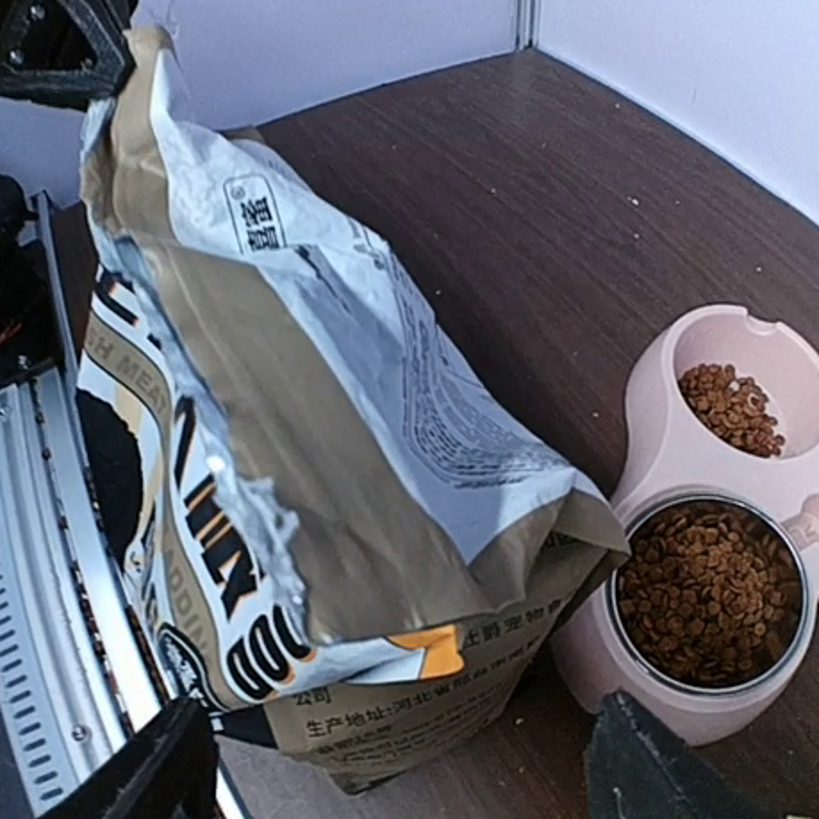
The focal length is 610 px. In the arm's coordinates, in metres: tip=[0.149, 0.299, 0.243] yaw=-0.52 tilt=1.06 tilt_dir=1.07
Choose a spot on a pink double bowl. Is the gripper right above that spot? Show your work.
Pink double bowl: pixel (650, 402)
Where the gripper would land: (416, 778)
Error right in the picture ≈ 0.158 m
Error up in the picture ≈ 0.211 m
Picture right, in the arm's axes = (cos(yaw), sin(yaw)) = (cos(-0.52), sin(-0.52)) = (0.868, -0.497)
Picture up, in the arm's axes = (-sin(yaw), cos(yaw)) = (0.497, 0.868)
Move = error right · picture right + error up · picture up = 0.158 · (0.868, -0.497) + 0.211 · (0.497, 0.868) = (0.242, 0.105) m
Goal = tip + move = (0.149, 0.299) + (0.242, 0.105) = (0.391, 0.404) m
Distance to move = √(0.242² + 0.105²) = 0.264 m
Lined up (within 0.02 m)? 0.264 ≥ 0.02, so no
